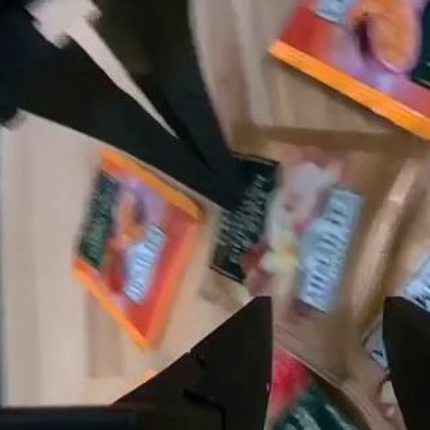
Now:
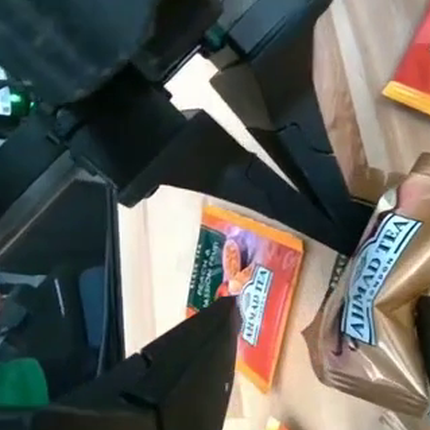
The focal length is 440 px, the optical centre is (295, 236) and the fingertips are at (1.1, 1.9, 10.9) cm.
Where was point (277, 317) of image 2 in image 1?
[165, 276]
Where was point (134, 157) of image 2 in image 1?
out of view
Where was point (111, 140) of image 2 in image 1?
out of view
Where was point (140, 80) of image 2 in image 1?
out of view
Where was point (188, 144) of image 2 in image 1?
[52, 72]
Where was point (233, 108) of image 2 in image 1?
[110, 46]
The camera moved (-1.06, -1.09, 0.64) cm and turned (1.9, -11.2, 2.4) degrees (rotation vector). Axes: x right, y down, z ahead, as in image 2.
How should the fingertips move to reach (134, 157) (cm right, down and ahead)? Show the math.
Same point in image 1: out of view, so can't triangulate
Depth by eye ≈ 10.7 cm
Right of the camera = (x - centre x) × depth / focal length = (134 - 295) × 10.7 / 440 = -3.9 cm
Down from the camera = (y - centre y) × depth / focal length = (157 - 236) × 10.7 / 440 = -1.9 cm
From the fingertips = (right, down, depth) - fingertips = (-3.9, -1.9, 10.7) - (1.1, 1.9, 10.9) = (-5.0, -3.8, -0.2) cm
Would closing now pinch that exact spot? no
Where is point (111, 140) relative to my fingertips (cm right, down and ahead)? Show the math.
Same point in image 1: out of view, so can't triangulate
Depth by eye ≈ 10.4 cm
Right of the camera = (x - centre x) × depth / focal length = (111 - 295) × 10.4 / 440 = -4.3 cm
Down from the camera = (y - centre y) × depth / focal length = (140 - 236) × 10.4 / 440 = -2.3 cm
From the fingertips = (right, down, depth) - fingertips = (-4.3, -2.3, 10.4) - (1.1, 1.9, 10.9) = (-5.4, -4.2, -0.5) cm
Would closing now pinch that exact spot? no
